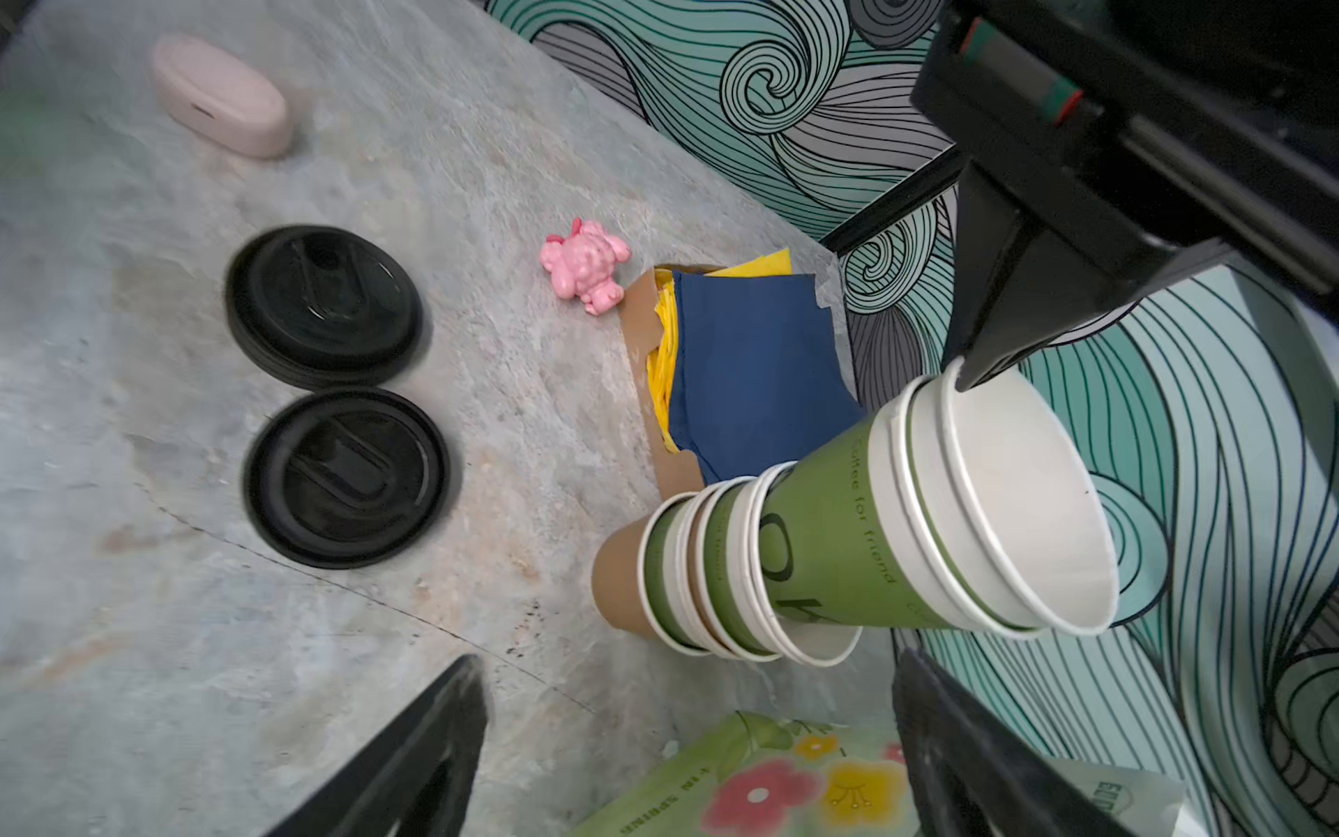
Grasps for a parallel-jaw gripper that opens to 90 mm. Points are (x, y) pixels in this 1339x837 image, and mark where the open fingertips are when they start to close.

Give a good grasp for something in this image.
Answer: [[128, 76], [305, 157]]

